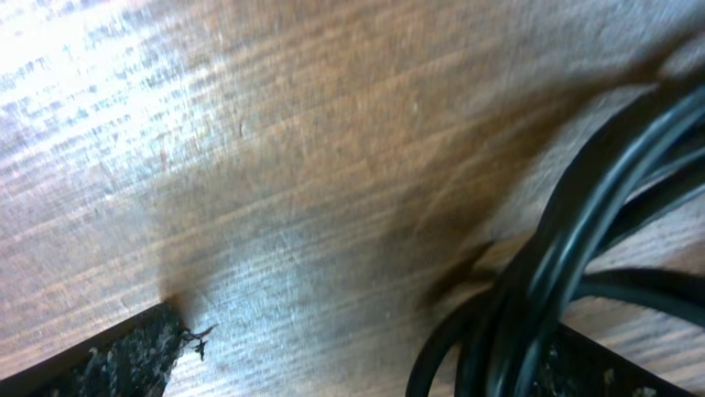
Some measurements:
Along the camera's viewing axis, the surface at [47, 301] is 3.7 in out.
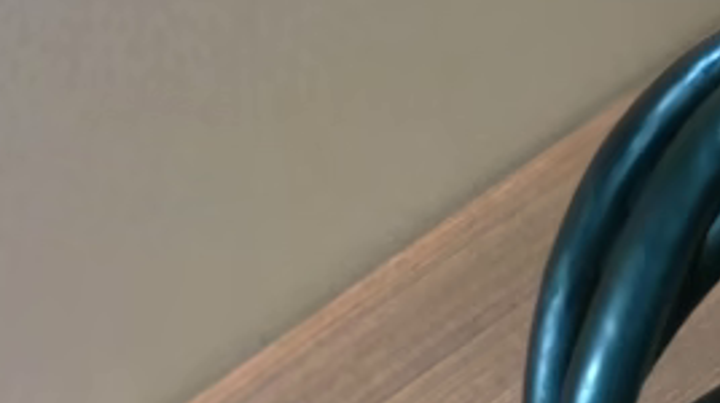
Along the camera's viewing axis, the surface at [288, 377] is 20.6 in out.
